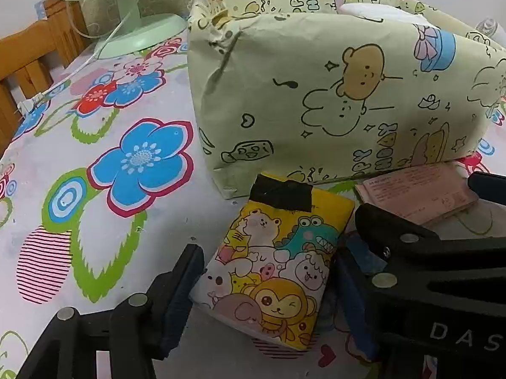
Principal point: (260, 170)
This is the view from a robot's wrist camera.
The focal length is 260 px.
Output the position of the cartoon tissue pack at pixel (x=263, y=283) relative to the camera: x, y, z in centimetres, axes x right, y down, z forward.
(-0.1, 3.9, 9.6)
